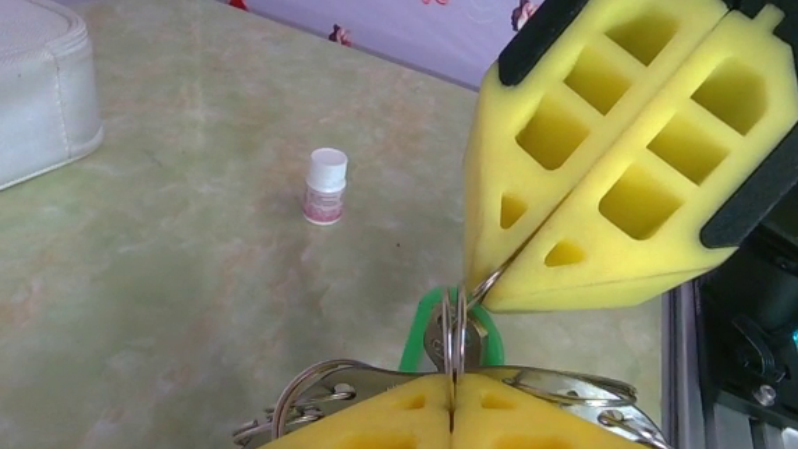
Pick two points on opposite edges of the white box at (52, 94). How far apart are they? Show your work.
Actual size ~ 11.9 cm
Edge pixels: (52, 3), (52, 169)
Size in pixels = 169 - 3 = 166 px
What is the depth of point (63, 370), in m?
0.263
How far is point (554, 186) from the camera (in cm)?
9.3
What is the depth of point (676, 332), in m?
0.389
